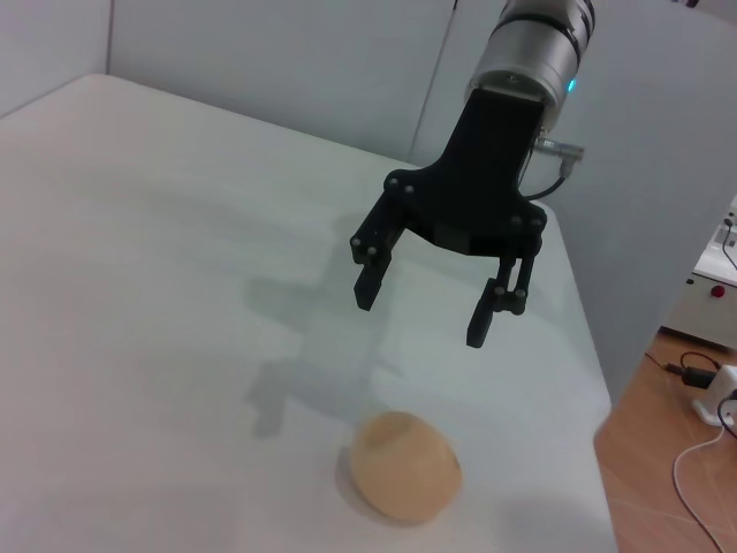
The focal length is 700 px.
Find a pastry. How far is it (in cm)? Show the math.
Position in the image: (405, 467)
Endpoints: (359, 431), (447, 504)
Size in the image = √((447 - 359)² + (504 - 431)²) = 114 px
Physical size ≈ 6.3 cm
Distance from the camera = focal length · physical size / size in the image = 700 · 6.3 / 114 = 38.7 cm
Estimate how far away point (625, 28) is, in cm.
80.2
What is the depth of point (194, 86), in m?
0.876
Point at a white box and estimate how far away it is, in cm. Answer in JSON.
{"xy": [719, 288], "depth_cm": 187.7}
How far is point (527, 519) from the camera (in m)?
0.422
